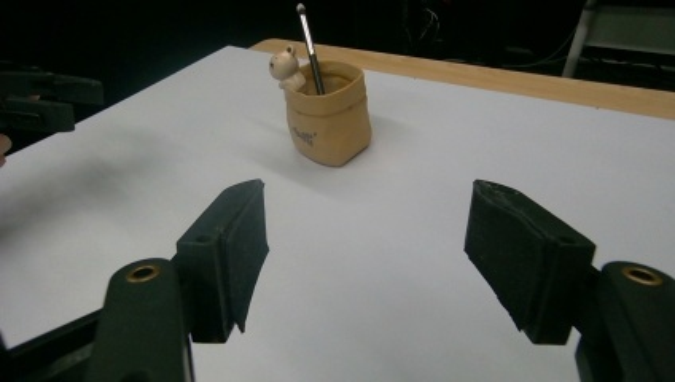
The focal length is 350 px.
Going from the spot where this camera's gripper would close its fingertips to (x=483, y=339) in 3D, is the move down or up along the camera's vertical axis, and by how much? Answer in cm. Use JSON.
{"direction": "down", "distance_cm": 7.6}

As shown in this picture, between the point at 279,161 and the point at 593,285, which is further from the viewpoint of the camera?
the point at 279,161

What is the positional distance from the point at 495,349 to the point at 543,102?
27.7 centimetres

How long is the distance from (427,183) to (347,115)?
0.091 m

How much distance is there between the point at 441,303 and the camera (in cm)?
21.7

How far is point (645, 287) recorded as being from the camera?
2.41 inches

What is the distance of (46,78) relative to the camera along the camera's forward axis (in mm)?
316

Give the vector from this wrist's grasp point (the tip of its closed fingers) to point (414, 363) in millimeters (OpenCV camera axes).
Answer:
(35, 88, 81)

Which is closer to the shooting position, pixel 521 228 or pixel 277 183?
pixel 521 228

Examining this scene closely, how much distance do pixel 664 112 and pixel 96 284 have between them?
0.553m

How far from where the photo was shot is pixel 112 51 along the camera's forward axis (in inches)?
27.85

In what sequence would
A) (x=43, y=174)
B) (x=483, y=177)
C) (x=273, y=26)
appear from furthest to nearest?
1. (x=273, y=26)
2. (x=43, y=174)
3. (x=483, y=177)

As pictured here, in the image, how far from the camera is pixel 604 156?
28.6 cm

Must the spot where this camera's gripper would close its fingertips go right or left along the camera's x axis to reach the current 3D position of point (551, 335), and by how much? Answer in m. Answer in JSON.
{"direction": "right", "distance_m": 0.037}

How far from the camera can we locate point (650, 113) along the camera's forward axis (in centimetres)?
34.9

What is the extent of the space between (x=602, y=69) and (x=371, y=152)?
74.34 inches

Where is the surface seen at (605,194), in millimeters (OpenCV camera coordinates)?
(202, 2, 256)

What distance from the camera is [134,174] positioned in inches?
15.20

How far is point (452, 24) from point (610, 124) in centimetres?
172.4

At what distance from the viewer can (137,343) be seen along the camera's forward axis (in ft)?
0.168

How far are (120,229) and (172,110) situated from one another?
0.232 m

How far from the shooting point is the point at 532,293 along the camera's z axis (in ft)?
0.241

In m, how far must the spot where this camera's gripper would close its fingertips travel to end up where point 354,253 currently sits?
0.150

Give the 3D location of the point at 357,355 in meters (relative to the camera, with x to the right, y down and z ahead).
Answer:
(0.013, 0.096, 0.203)

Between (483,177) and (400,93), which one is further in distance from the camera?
(400,93)

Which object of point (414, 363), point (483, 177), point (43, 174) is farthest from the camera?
point (43, 174)

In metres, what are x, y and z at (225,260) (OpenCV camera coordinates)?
(-0.023, 0.014, 0.073)
